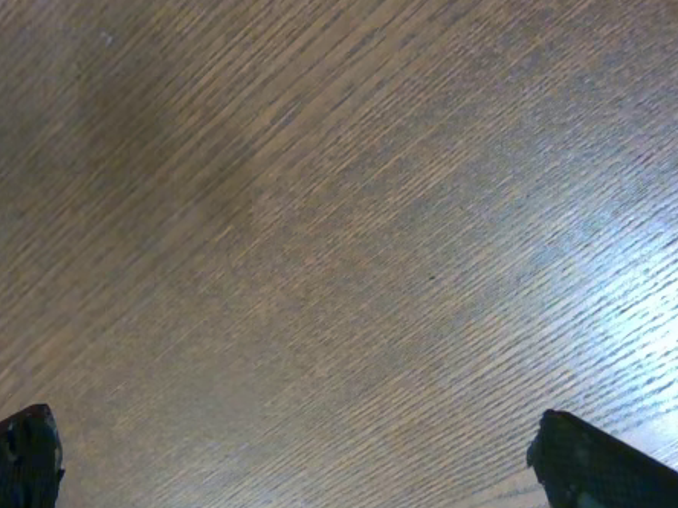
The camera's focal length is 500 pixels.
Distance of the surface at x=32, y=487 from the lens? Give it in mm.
It's about 81 mm away.

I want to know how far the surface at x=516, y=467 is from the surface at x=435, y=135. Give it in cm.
They're about 13.5 cm apart.

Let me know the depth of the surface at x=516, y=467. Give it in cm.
About 20.4 cm.

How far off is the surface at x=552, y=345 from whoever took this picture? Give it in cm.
Maybe 19.1 cm.

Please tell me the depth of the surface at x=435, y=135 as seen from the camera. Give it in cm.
The surface at x=435, y=135 sits about 17.1 cm away.

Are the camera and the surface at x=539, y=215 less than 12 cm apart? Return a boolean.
False

